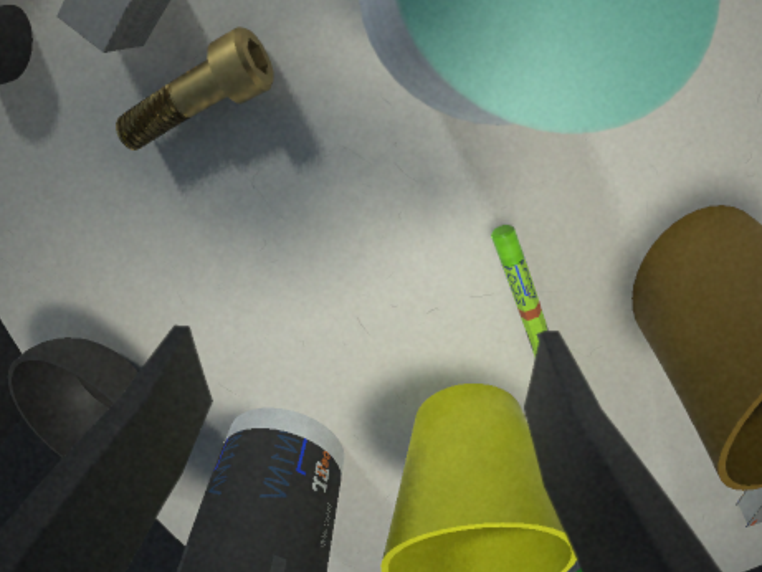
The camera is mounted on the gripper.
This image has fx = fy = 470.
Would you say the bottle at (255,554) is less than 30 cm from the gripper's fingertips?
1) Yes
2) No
1

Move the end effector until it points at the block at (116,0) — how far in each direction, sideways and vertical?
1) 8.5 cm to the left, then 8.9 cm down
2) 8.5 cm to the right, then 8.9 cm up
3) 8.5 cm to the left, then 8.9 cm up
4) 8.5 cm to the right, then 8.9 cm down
3

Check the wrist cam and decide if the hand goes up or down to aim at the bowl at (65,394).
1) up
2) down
2

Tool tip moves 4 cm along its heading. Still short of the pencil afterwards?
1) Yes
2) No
1

